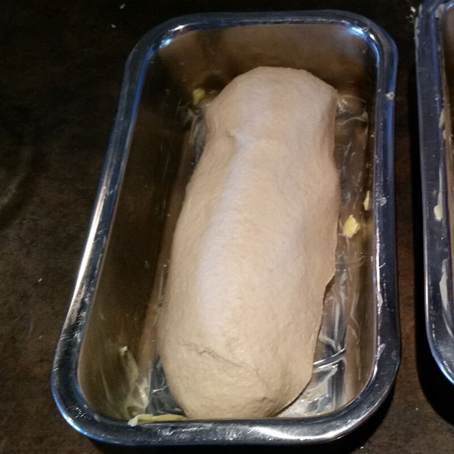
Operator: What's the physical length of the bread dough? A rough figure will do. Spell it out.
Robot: One hundred ninety-one millimetres.
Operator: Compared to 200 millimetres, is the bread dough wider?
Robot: Nope.
